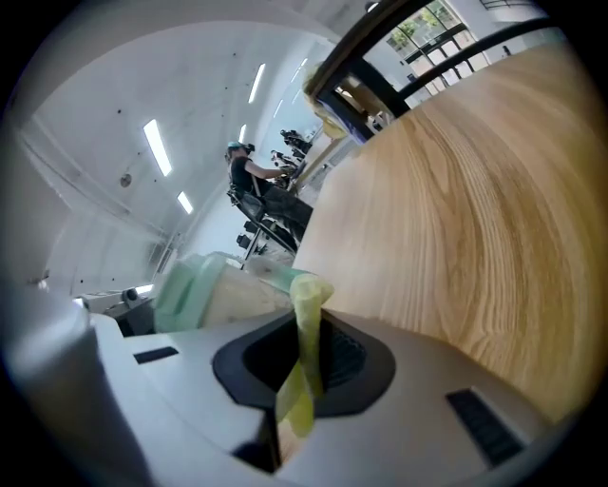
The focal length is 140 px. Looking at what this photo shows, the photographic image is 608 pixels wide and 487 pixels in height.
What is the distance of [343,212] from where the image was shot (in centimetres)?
31.7

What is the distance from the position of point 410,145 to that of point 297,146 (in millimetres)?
3887

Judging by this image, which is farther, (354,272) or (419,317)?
(354,272)

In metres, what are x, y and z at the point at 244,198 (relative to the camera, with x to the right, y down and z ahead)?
(-0.536, -0.338, 1.099)

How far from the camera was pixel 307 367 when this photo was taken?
0.288 ft

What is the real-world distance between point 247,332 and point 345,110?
2.054 feet

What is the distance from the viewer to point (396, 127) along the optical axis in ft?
0.911

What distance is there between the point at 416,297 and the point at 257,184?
1.258 m

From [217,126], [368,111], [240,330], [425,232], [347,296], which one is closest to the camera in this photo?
[240,330]

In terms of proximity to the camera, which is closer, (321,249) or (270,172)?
(321,249)

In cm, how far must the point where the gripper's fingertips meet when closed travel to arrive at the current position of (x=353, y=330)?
4.6

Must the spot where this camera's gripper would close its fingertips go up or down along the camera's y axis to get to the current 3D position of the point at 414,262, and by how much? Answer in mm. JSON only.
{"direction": "up", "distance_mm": 27}

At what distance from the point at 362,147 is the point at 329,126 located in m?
0.252

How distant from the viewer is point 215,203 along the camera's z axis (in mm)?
4765

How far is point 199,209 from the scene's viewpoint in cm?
447.3

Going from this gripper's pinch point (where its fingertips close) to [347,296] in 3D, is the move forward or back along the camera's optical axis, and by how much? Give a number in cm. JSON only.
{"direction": "forward", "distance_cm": 9.4}

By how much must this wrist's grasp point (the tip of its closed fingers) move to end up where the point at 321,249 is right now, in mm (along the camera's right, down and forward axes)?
(34, -30, 217)

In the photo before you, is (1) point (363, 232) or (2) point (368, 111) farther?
(2) point (368, 111)

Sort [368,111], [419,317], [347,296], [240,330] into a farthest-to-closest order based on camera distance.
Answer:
[368,111], [347,296], [419,317], [240,330]

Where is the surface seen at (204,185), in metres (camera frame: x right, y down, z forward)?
(-3.878, -2.005, 4.425)

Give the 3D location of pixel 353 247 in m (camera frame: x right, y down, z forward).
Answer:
(0.075, 0.014, 0.237)

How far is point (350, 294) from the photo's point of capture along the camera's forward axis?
19.8cm

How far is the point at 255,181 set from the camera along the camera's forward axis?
1.111 meters

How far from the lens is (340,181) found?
412 mm

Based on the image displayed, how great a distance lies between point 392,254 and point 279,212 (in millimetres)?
1159

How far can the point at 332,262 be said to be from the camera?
268 millimetres

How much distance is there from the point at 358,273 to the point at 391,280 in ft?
0.180
